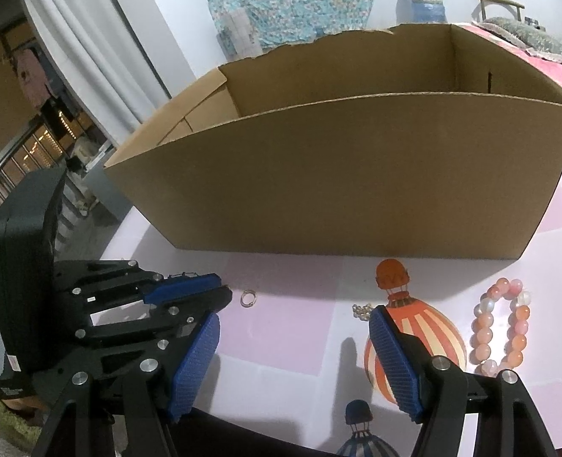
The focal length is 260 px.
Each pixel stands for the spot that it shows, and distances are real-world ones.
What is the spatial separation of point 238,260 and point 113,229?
1.58 meters

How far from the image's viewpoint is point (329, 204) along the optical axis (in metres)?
0.14

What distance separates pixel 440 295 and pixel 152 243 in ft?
0.92

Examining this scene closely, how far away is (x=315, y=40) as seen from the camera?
23.5cm

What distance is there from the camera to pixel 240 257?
20.9 cm

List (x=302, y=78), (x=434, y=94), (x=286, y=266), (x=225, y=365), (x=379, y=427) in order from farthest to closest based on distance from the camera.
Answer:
(x=302, y=78) > (x=286, y=266) > (x=225, y=365) > (x=379, y=427) > (x=434, y=94)

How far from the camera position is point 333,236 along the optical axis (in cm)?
15.7

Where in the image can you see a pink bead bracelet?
[500, 328]

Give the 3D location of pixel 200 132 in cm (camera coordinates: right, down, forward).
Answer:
(-3.8, -4.6, 11.4)

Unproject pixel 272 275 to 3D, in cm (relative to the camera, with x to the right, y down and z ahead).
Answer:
(-0.6, 3.4, 18.6)

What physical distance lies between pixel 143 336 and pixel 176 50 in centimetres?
181.0

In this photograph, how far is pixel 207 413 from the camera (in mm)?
132

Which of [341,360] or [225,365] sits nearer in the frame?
[341,360]

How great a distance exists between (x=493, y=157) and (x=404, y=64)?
0.21 metres

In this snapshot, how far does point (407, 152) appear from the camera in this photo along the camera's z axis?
9.3cm

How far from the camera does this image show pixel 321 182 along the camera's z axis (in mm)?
123

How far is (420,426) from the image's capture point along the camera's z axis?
89 mm

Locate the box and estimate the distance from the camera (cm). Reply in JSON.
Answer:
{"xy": [338, 180], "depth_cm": 11.9}

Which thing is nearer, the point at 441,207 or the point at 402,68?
the point at 441,207
